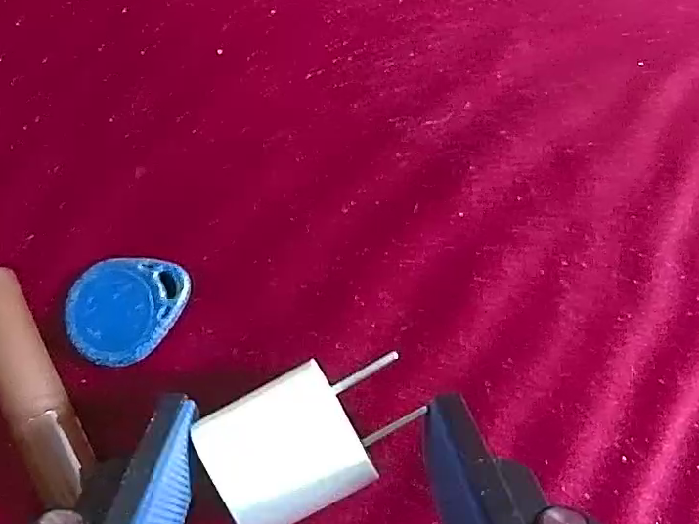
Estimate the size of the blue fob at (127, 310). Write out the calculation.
True size ≈ 2.7 cm
Edges: (127, 258), (127, 367)
Size in pixels = 367 − 258 = 109 px
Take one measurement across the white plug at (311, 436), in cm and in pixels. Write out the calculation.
True size ≈ 2.8 cm
Edges: (279, 376), (345, 499)
Size in pixels = √((345 − 279)² + (499 − 376)²) = 140 px
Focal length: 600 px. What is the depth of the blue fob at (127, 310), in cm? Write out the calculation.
Depth = focal length × true size ÷ size in pixels = 600 × 2.7 ÷ 109 = 14.9 cm
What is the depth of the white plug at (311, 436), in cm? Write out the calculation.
Depth = focal length × true size ÷ size in pixels = 600 × 2.8 ÷ 140 = 12.0 cm
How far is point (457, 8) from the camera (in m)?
0.18
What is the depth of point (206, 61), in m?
0.17
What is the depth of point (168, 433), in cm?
9.9
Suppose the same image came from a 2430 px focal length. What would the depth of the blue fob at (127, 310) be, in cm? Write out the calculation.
Depth = focal length × true size ÷ size in pixels = 2430 × 2.7 ÷ 109 = 60.2 cm
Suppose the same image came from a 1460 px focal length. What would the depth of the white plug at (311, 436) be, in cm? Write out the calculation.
Depth = focal length × true size ÷ size in pixels = 1460 × 2.8 ÷ 140 = 29.2 cm
